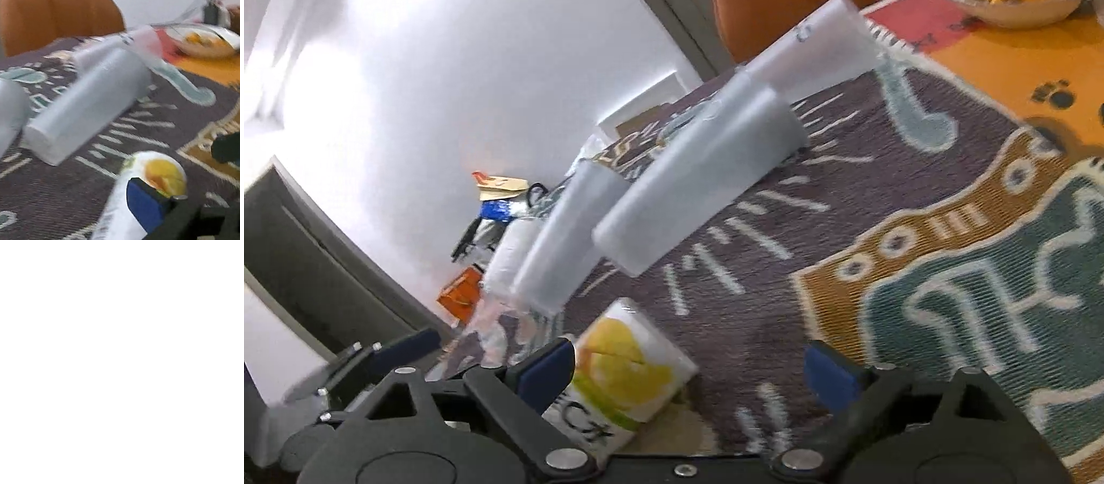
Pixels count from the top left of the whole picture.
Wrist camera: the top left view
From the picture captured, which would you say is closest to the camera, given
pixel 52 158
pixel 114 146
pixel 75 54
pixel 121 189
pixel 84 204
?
pixel 121 189

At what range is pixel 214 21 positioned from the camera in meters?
0.742

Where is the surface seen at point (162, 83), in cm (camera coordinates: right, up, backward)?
(7.3, 6.0, -47.4)

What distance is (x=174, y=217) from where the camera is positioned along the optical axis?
9.0 cm

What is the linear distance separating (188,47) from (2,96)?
454mm

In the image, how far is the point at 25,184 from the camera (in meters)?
0.286

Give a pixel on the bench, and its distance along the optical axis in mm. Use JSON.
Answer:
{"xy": [130, 127], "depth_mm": 377}

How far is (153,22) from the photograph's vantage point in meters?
1.216

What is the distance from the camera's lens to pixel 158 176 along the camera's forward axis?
21.9 centimetres

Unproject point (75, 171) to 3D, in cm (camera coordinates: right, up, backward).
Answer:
(-4.9, -5.7, -30.7)

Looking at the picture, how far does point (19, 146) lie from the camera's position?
0.337 metres

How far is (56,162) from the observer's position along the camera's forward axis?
0.312 meters

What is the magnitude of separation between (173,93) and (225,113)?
94 mm

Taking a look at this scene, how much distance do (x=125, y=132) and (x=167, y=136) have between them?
0.055m

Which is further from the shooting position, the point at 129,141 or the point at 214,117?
the point at 214,117

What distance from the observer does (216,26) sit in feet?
2.470

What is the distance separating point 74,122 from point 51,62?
27.1cm

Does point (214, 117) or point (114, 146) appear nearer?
point (114, 146)
